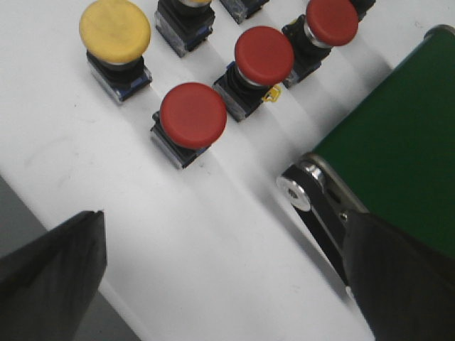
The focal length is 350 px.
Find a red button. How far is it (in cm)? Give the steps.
Location: (264, 53)
Endpoints: (242, 33), (285, 77)
Size in the image = √((285 - 242)² + (77 - 33)²) = 62 px
Actual size ≈ 3.7 cm
Distance = focal length × actual size / size in the image = 350 × 3.7 / 62 = 20.9 cm
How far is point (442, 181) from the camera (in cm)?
23.5
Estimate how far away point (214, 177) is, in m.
0.268
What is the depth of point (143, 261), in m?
0.245
